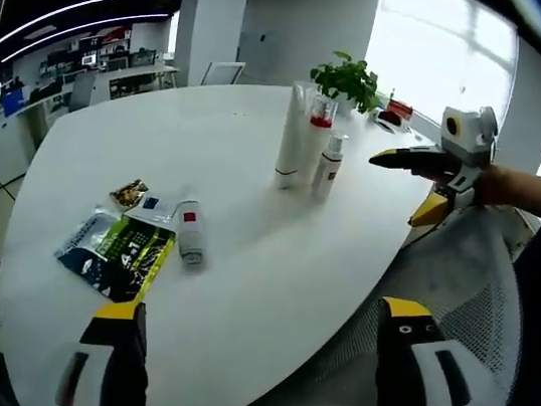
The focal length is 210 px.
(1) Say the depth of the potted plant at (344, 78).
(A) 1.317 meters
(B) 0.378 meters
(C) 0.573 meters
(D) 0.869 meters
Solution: (D)
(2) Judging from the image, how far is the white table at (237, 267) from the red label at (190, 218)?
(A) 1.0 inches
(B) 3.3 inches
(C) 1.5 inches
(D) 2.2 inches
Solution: (B)
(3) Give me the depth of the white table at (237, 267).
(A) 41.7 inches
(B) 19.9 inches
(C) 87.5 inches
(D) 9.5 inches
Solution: (D)
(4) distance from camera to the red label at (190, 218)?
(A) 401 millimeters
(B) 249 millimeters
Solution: (B)
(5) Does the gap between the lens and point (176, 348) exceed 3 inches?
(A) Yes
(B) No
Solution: (A)
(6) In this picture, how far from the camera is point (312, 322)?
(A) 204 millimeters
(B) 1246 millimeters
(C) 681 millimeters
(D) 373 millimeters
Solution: (A)
